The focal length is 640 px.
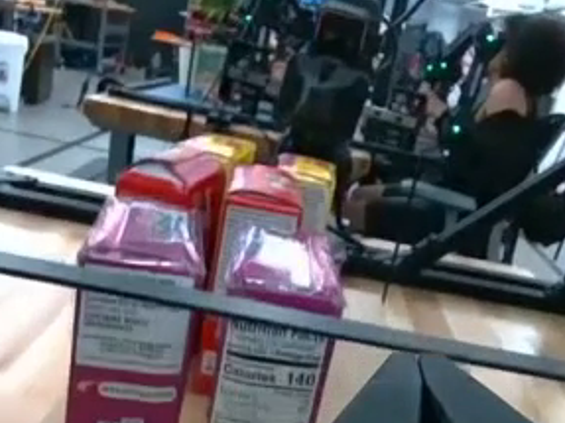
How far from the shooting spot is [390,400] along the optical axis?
8.1 cm

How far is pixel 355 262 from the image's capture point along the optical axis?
2.576ft

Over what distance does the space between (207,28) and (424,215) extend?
1123mm

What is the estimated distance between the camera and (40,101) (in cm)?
587.1

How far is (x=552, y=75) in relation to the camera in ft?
7.33

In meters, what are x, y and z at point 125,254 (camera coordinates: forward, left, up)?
(0.235, 0.055, -0.016)

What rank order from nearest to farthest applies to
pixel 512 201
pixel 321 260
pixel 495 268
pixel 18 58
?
pixel 321 260 → pixel 512 201 → pixel 495 268 → pixel 18 58

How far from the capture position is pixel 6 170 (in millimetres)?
882

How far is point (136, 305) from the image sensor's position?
0.23 meters

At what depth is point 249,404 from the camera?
239 millimetres

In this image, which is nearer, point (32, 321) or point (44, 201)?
point (32, 321)

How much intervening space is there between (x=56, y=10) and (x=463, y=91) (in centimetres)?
406.9

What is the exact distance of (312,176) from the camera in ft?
1.43

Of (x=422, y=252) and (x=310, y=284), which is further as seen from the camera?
(x=422, y=252)

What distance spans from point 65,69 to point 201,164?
5.81m

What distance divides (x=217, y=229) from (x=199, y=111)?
171.7 cm

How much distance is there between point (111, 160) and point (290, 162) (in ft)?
5.26

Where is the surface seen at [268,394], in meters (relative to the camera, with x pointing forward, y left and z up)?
(0.237, 0.005, -0.069)

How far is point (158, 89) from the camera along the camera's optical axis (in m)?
2.34

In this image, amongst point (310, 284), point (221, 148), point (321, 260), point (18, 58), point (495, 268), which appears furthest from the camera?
point (18, 58)

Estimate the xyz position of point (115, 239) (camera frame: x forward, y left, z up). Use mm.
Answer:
(244, 60, -11)

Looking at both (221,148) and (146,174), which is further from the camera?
(221,148)

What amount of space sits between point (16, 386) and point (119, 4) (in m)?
5.29
